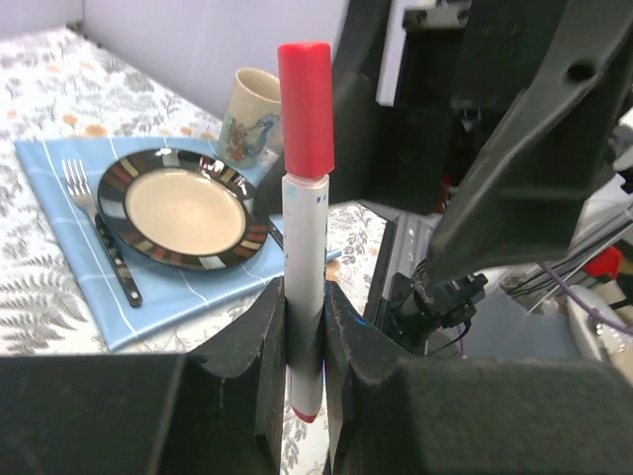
Query: Give me the range from the camera to the white pen.
Result: ~0.108 meters
Query: open gripper how much for the red cap?
Result: ~0.012 meters
Query: What is the depth value of the plate?
Result: ~0.526 meters
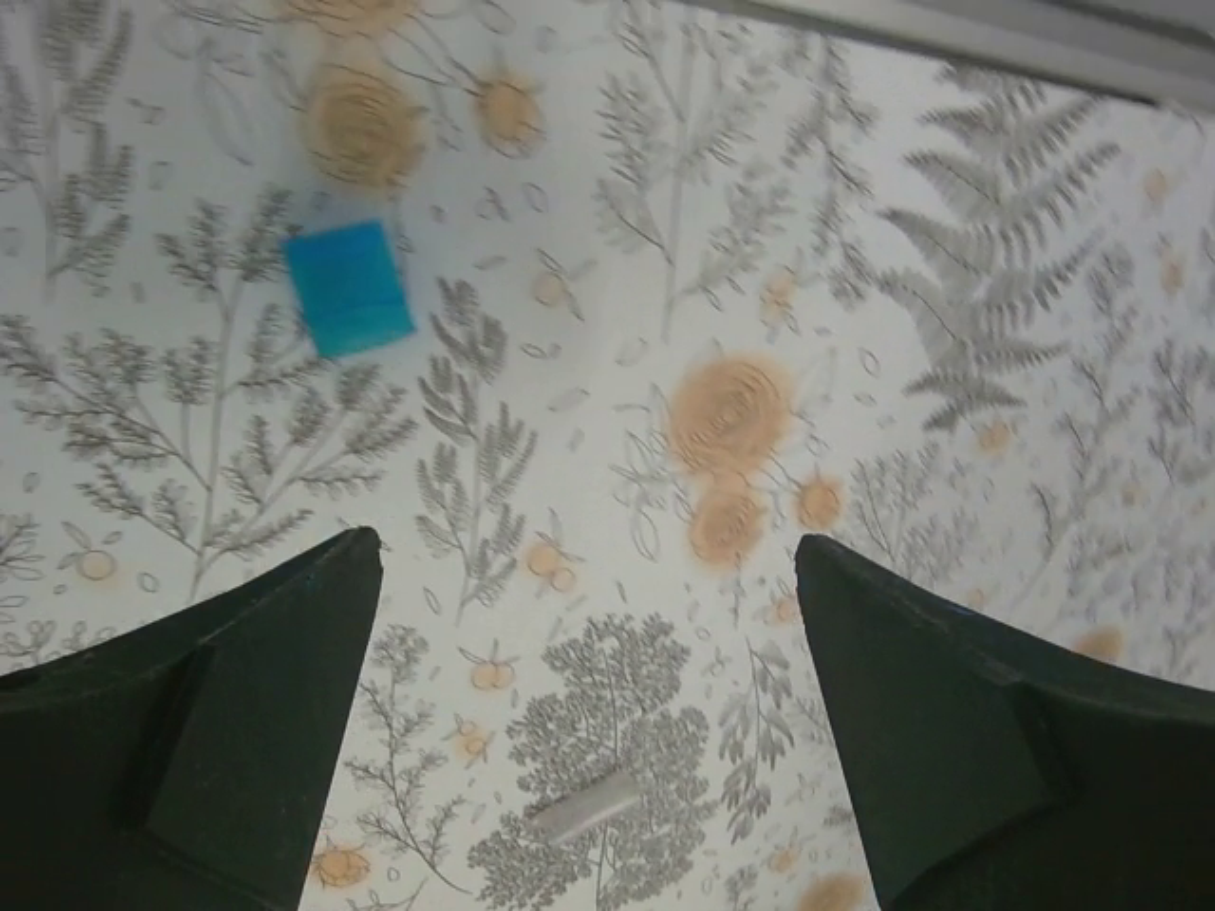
Query: Give me the range from the camera to the light-blue cap.
Result: ~0.188 meters
Query: open gripper how much for the light-blue cap?
Result: ~0.026 meters
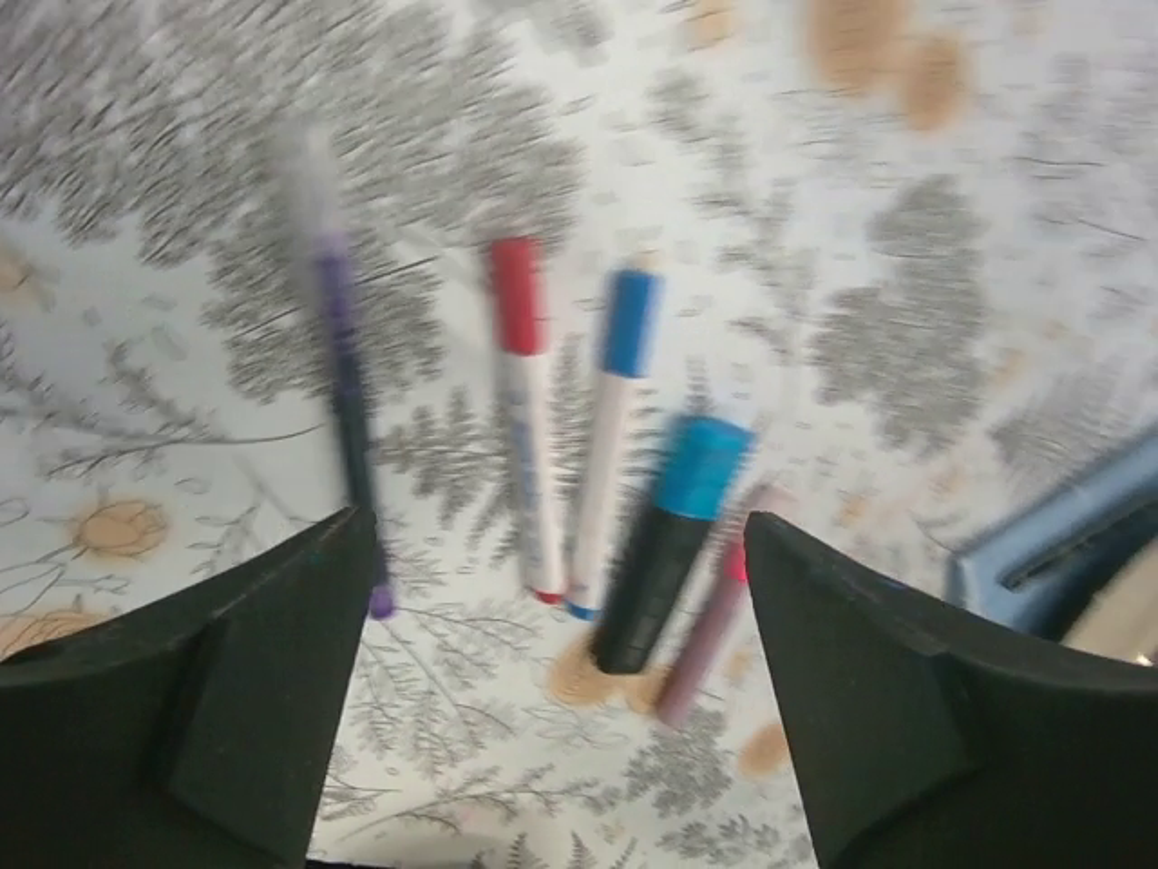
Query: Give me the range from the camera to the white pen at [597, 498].
Result: ~0.234 meters
